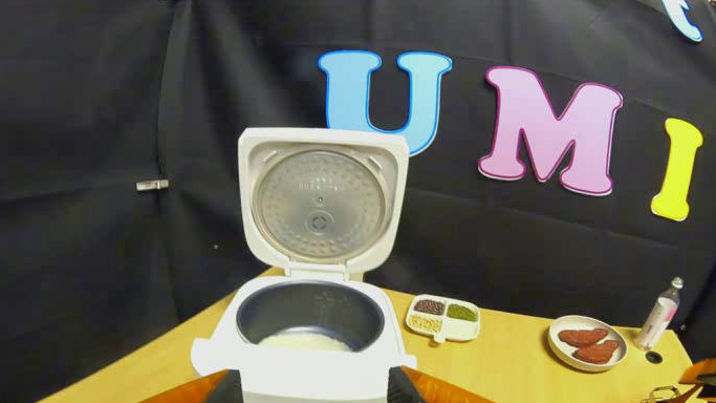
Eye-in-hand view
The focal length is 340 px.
Tell me the distance between the camera and the white rice cooker at (x=307, y=363).
[A] 0.385m
[B] 0.271m
B
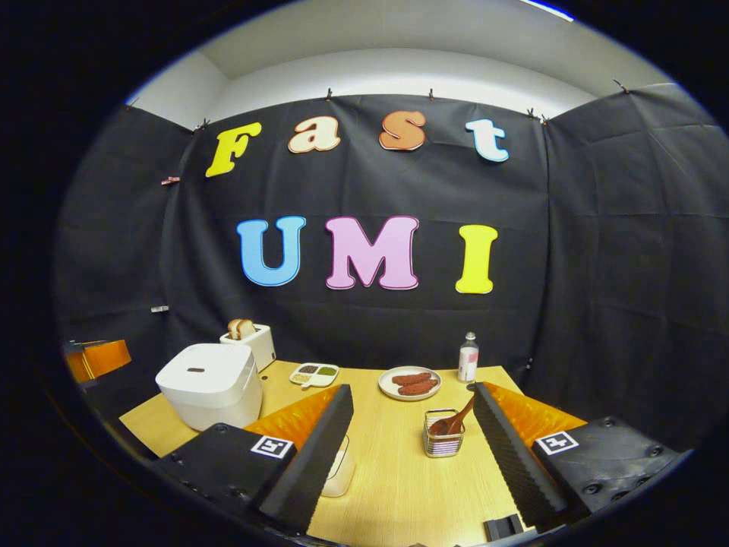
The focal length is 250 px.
Tell me the distance between the camera and the chopstick holder at (x=443, y=439).
[A] 0.180m
[B] 0.092m
[C] 0.350m
C
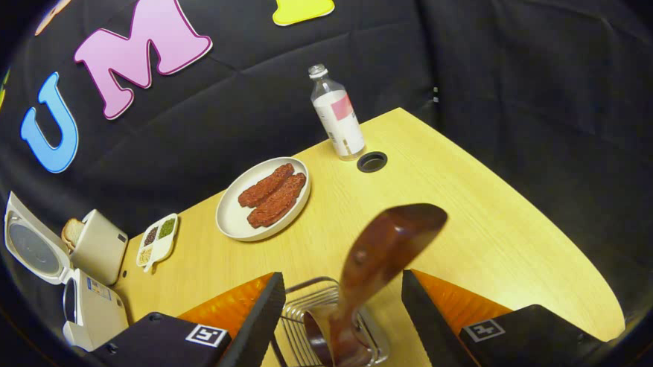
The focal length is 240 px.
Tell me the distance between the camera and the divided dish at (x=157, y=240).
[A] 0.105m
[B] 0.466m
[C] 0.984m
[D] 0.221m
B
